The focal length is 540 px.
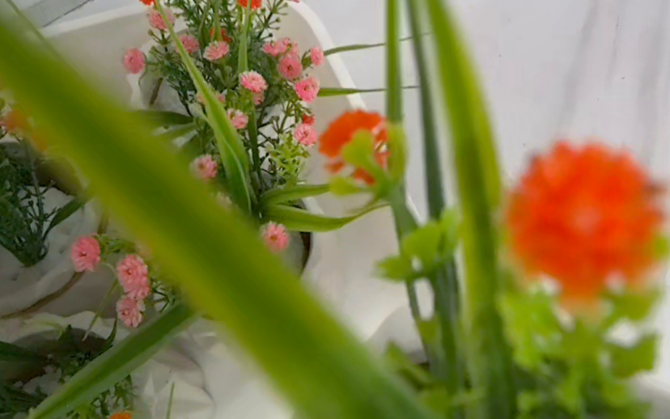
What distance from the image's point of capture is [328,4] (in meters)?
0.42

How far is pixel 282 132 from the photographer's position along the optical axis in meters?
0.23

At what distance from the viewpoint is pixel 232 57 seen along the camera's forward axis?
23.8cm

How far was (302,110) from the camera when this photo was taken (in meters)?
0.24

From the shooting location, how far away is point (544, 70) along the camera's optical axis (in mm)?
396

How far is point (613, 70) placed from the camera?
0.39 meters

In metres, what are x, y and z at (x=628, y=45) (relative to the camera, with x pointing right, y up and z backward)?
(0.240, 0.127, -0.401)

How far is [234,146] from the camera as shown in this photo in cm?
21.8

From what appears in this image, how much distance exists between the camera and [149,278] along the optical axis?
8.38 inches

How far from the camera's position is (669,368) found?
1.037 ft
